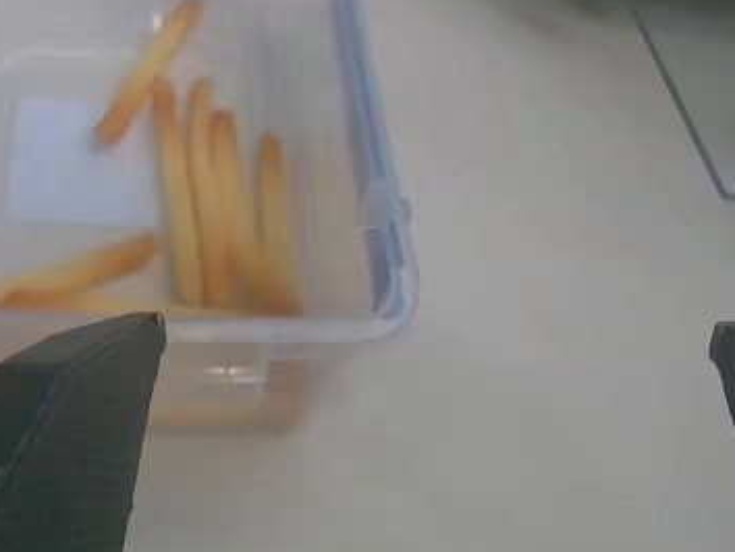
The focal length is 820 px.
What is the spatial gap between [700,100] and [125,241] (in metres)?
0.221

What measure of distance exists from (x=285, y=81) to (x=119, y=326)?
0.616ft

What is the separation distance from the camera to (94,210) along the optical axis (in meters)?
0.225

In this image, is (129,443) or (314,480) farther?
(314,480)

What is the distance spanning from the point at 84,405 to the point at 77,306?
0.141 meters

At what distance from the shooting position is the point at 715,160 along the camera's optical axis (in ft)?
0.975

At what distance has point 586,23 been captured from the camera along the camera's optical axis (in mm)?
321

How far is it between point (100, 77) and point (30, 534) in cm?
20.9

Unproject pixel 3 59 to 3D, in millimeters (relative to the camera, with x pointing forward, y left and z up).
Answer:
(244, 107, 64)

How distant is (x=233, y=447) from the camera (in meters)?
0.193

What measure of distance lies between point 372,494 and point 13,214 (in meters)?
0.119

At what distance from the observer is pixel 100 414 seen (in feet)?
0.265

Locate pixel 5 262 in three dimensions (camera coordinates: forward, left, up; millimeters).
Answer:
(209, 92, 3)

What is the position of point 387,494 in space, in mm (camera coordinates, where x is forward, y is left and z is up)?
(198, -5, -53)

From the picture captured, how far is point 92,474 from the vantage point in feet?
0.258

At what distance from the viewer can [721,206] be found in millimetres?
286

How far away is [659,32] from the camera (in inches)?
12.91

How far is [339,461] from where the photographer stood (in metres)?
0.198

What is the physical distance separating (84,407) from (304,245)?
15.5cm
